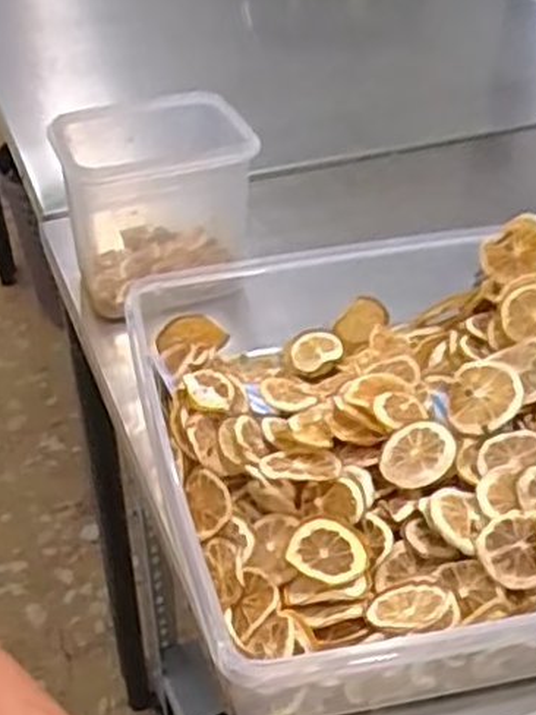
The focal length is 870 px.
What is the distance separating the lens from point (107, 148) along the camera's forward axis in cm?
61.7

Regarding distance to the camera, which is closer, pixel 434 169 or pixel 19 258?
pixel 434 169

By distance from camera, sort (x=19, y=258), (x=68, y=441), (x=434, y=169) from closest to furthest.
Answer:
(x=434, y=169) < (x=68, y=441) < (x=19, y=258)

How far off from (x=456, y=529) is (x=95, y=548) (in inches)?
40.01

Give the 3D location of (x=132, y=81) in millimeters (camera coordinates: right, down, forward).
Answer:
(-174, -348, 1134)

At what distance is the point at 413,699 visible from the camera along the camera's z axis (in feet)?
1.286

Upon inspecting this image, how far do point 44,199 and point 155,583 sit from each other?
0.490 meters

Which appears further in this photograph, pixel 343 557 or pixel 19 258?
pixel 19 258

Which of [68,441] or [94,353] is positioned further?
[68,441]

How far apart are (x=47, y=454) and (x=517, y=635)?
1.244 meters

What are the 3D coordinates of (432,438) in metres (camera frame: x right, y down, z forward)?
(0.085, 0.043, 0.451)

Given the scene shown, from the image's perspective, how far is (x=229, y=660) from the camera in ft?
1.113

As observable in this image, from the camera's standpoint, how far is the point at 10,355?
5.716 feet

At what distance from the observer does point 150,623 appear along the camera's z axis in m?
1.049

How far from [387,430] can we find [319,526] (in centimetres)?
7.6

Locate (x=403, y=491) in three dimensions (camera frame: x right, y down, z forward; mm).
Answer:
(70, 70, 447)

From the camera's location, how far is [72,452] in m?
1.520

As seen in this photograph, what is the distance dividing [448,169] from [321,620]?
502 millimetres

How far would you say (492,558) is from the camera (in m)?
0.402

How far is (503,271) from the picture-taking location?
1.871ft

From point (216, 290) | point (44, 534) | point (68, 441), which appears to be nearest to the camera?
point (216, 290)

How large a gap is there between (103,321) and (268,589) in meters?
0.273

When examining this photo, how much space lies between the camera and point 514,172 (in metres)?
0.815
